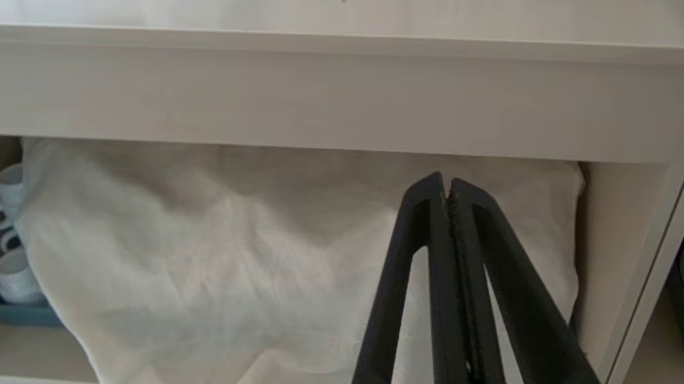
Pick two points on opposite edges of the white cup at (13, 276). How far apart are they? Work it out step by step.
Actual size ≈ 7.4 cm
Endpoints: (3, 254), (25, 304)
Size in pixels = √((25 - 3)² + (304 - 254)²) = 55 px
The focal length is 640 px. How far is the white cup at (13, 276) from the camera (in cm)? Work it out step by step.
Depth = focal length · actual size / size in pixels = 640 · 7.4 / 55 = 86.1 cm
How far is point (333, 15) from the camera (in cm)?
46.9
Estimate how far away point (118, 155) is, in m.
0.82
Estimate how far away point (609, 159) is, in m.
0.51
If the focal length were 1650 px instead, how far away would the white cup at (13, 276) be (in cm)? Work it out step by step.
Depth = focal length · actual size / size in pixels = 1650 · 7.4 / 55 = 222.0 cm
